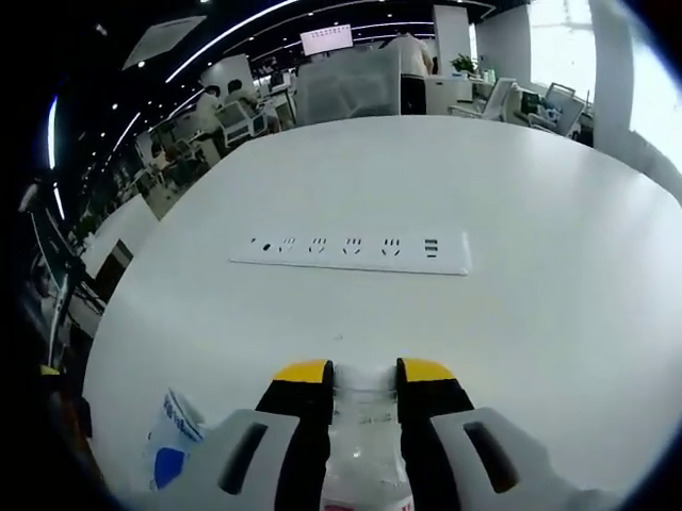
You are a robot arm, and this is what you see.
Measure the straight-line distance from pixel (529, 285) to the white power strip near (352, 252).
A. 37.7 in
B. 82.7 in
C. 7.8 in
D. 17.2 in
C
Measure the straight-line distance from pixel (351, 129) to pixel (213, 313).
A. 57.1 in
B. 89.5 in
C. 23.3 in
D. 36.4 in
C
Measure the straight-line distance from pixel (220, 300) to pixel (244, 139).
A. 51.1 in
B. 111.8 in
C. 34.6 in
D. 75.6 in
B
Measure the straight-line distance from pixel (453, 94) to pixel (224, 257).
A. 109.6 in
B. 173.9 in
A
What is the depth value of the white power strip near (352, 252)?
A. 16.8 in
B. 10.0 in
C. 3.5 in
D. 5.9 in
B
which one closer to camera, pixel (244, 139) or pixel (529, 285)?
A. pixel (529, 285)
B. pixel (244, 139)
A
